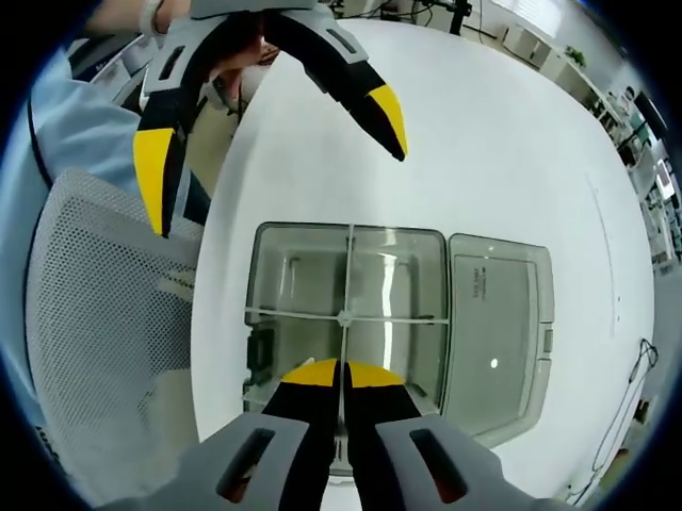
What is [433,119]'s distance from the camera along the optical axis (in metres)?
0.21

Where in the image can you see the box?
[268, 272]

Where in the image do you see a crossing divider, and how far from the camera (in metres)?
(287, 314), 0.159 metres

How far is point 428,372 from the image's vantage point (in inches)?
4.97

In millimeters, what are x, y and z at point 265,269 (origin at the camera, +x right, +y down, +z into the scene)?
(-48, 6, 138)

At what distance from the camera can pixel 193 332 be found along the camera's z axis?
0.16m

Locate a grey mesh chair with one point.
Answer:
[95, 350]

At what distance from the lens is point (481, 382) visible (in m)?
0.12

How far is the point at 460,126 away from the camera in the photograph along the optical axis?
0.673 feet

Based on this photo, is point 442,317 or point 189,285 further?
point 189,285

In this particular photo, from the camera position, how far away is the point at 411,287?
16.3cm

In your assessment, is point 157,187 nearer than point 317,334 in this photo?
Yes

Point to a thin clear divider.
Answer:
[345, 350]

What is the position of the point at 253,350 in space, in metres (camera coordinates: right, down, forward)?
(-0.053, 0.054, 0.119)

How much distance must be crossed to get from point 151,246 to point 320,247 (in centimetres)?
15.2

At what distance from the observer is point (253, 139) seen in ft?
0.68

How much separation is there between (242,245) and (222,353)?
9.4 centimetres

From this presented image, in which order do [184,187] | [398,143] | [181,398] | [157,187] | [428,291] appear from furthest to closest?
1. [184,187]
2. [181,398]
3. [428,291]
4. [398,143]
5. [157,187]

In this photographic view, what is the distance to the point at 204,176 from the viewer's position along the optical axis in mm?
1043

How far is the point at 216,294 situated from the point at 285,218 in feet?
0.28

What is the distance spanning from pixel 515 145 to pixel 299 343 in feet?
1.10
